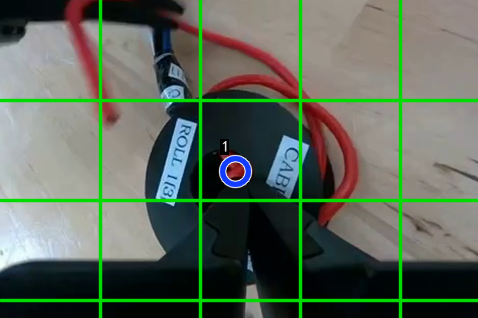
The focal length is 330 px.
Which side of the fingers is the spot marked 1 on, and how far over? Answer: 5 mm to the left.
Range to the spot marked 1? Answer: It's 107 mm away.
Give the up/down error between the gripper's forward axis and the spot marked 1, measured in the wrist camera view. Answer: Looks like 6 mm up.
